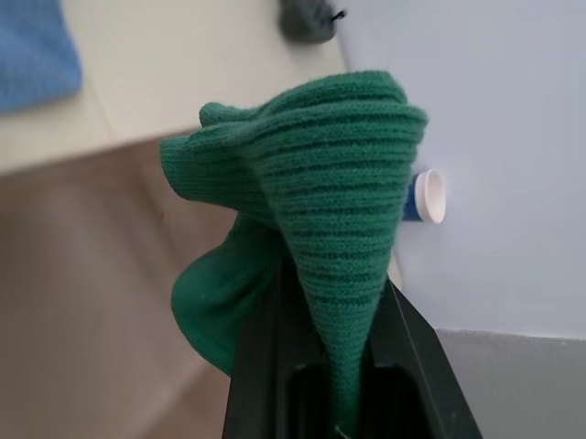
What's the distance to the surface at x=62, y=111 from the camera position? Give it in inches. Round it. Estimated at 8 in.
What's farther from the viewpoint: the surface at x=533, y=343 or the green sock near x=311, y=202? The surface at x=533, y=343 lies farther out.
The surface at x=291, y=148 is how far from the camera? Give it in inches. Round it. Close to 2 in.
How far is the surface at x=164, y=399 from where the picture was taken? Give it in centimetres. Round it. 23 cm, roughly.
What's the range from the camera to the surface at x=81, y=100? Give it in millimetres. 206 mm.
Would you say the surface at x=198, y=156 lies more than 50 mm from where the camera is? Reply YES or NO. YES
